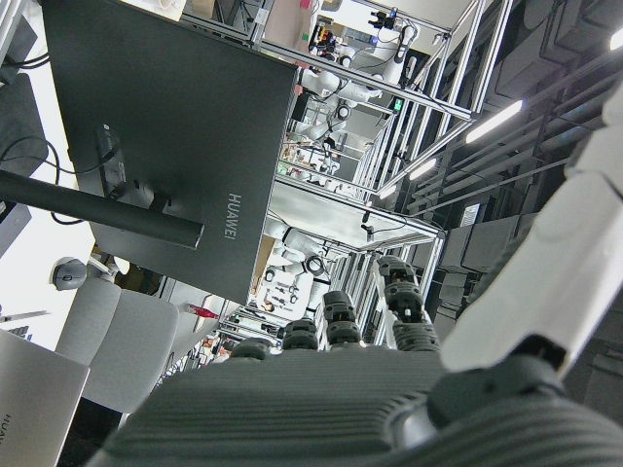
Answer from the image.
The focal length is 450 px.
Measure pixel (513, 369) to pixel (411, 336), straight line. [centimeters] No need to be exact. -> It's about 11 cm.
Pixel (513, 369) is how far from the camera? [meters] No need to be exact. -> 0.08 m from the camera.
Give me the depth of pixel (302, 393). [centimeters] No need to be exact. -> Estimated at 10 cm.
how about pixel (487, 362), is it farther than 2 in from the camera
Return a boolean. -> True
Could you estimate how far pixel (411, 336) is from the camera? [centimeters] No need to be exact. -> 19 cm from the camera.
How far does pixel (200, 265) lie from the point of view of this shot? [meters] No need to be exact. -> 0.83 m from the camera.
